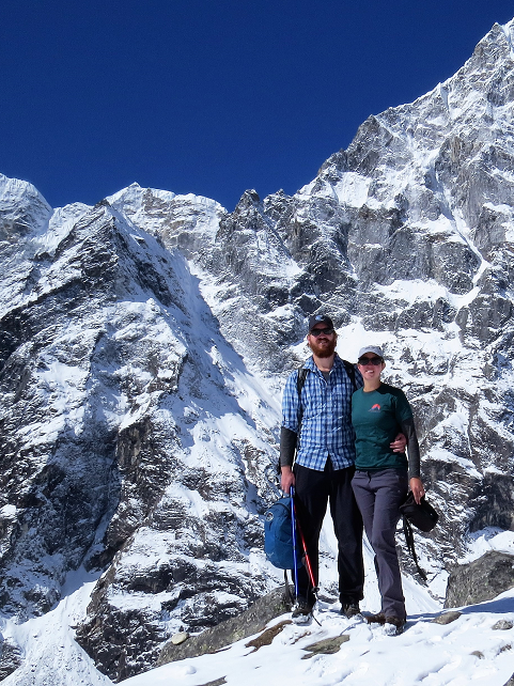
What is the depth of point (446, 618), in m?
8.078
